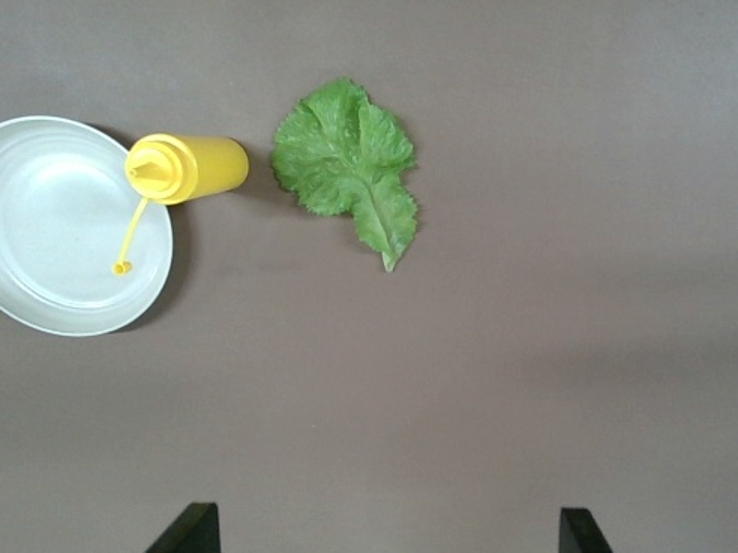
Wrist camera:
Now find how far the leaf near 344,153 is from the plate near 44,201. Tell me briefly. 28.2 cm or so.
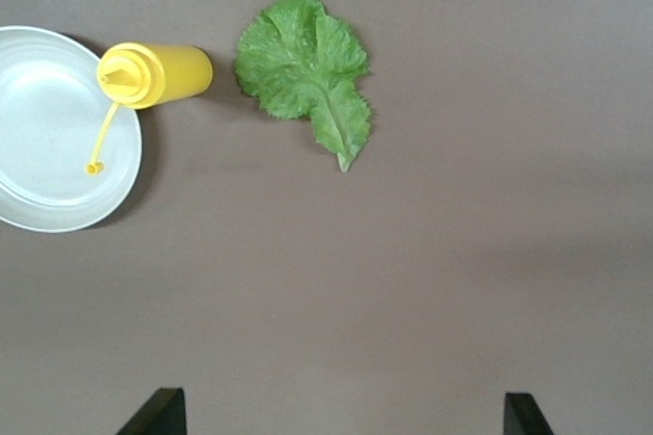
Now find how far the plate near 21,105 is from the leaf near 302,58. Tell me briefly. 28.2 cm or so.
